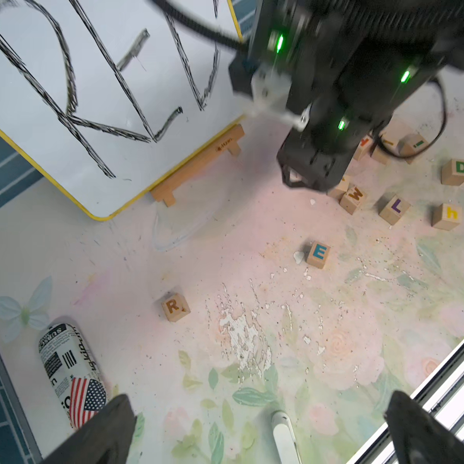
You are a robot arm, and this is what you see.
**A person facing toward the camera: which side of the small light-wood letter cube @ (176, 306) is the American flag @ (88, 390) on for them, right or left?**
right

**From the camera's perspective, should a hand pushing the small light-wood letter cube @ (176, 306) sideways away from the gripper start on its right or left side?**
right

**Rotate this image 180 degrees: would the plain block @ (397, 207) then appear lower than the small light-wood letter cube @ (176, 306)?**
yes

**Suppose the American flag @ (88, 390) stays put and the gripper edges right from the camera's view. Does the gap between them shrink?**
no

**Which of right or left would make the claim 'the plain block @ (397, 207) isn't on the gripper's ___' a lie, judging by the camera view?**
right

